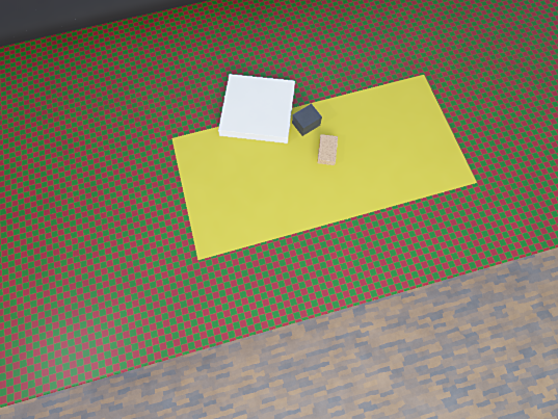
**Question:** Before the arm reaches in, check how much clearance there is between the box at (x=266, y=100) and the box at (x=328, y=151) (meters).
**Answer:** 0.077

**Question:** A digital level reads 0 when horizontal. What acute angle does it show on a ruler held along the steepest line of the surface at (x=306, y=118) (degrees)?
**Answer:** 1

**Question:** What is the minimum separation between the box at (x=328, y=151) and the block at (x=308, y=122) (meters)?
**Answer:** 0.027

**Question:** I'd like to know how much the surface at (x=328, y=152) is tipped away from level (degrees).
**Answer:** 0

